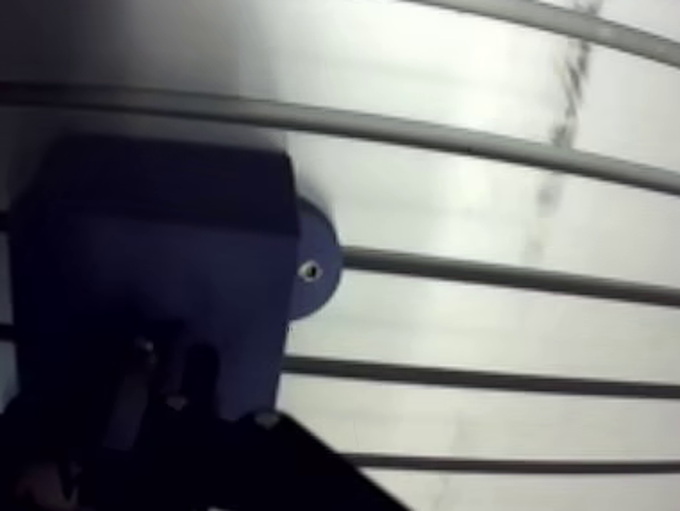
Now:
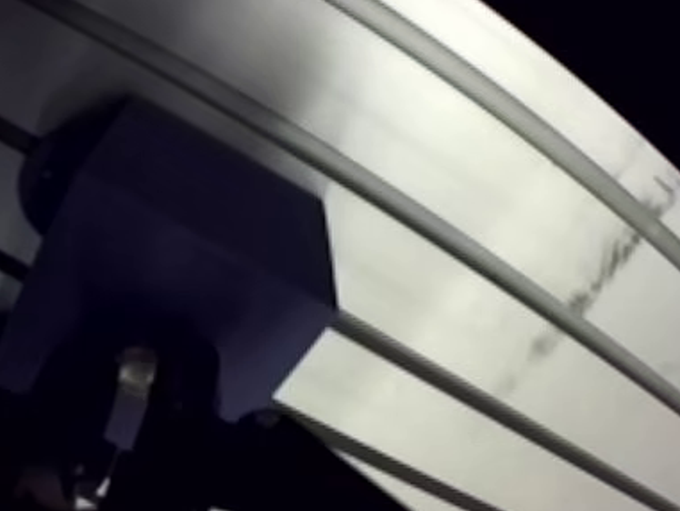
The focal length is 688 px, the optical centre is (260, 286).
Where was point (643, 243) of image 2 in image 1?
[595, 48]
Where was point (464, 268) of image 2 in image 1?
[429, 153]
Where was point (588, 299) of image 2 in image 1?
[568, 128]
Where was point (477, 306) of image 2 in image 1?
[462, 184]
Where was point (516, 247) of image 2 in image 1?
[468, 109]
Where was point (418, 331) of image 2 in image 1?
[417, 233]
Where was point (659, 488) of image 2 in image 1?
out of view
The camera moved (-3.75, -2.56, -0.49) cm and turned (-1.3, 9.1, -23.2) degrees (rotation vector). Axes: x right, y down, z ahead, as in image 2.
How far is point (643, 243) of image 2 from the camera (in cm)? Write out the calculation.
Same point in image 1: (595, 48)
Lens distortion: too large to triangulate
Estimated depth ≈ 23.3 cm
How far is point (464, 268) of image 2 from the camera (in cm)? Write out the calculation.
Same point in image 1: (429, 153)
Lens distortion: too large to triangulate
Estimated depth ≈ 24.3 cm
